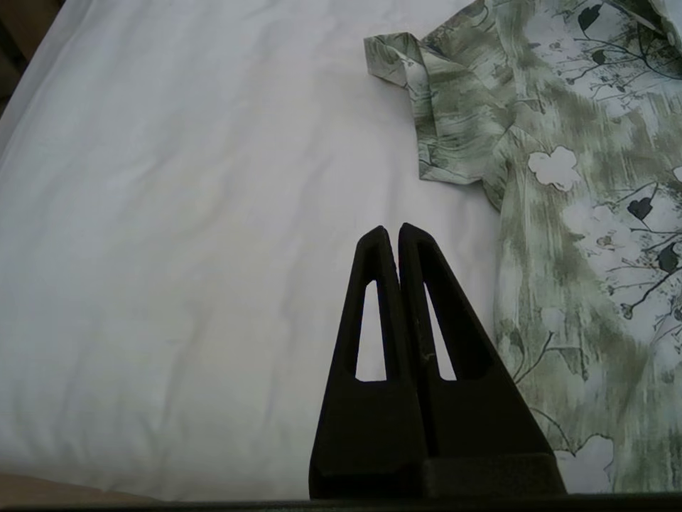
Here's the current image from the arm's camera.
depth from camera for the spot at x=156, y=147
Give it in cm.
37.6

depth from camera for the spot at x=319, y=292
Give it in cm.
30.9

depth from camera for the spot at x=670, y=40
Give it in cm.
39.4

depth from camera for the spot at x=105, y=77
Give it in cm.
41.2

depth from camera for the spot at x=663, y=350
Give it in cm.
28.3

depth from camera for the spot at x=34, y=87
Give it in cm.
40.6

